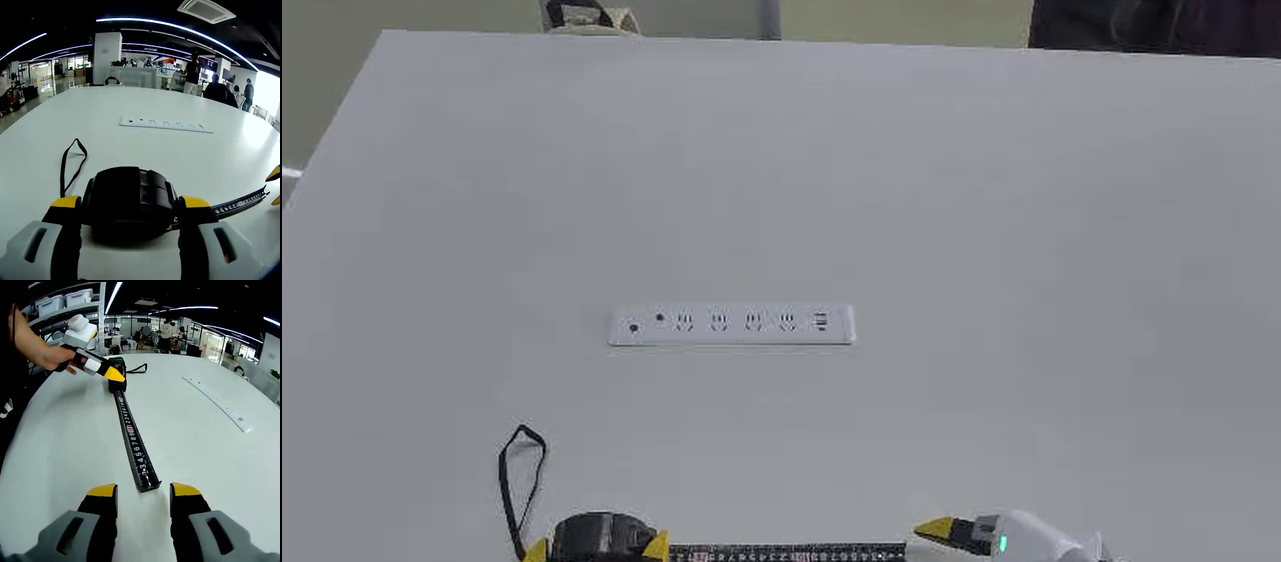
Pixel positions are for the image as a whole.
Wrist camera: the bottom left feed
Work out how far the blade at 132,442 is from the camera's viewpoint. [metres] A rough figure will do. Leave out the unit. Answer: 0.2
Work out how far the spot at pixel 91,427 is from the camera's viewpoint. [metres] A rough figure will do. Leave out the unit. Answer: 0.2
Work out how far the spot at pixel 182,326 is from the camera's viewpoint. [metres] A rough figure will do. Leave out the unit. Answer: 4.0
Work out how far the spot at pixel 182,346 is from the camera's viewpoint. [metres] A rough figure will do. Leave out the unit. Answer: 4.1
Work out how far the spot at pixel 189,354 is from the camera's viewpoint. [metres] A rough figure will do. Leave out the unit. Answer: 4.0
